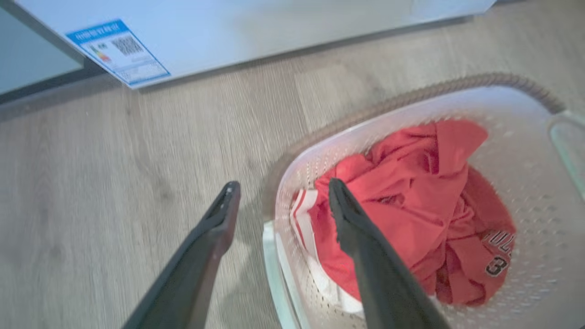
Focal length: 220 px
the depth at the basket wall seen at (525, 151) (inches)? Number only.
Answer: 9
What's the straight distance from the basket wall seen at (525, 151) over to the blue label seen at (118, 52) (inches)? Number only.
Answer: 19
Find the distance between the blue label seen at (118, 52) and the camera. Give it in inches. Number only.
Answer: 11
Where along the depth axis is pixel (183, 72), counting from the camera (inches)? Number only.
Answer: 13
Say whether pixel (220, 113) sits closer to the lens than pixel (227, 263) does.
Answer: nope
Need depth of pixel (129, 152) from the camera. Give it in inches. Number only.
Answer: 14
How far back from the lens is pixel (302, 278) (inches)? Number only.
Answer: 8
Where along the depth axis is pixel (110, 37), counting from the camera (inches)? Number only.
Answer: 10
